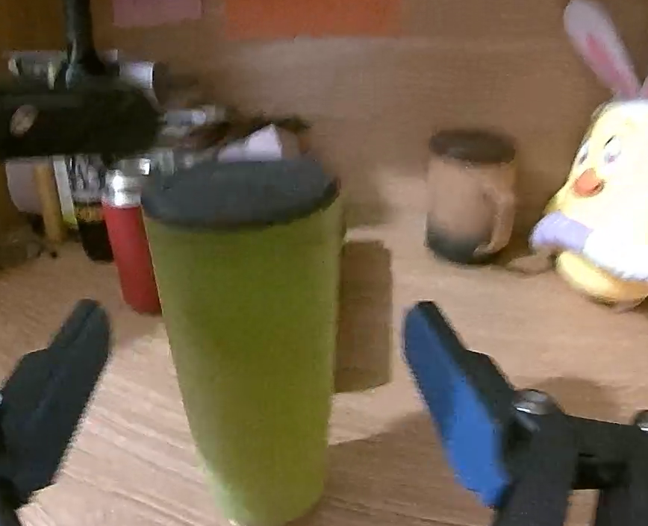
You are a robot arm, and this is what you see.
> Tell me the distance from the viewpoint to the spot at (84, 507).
21.1 cm
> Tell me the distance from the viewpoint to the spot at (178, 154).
45.9 cm
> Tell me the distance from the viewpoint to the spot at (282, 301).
13.7 cm
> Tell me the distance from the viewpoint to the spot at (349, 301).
41.0 cm
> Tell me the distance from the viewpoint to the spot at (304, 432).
17.4 cm
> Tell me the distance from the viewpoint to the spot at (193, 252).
12.4 cm
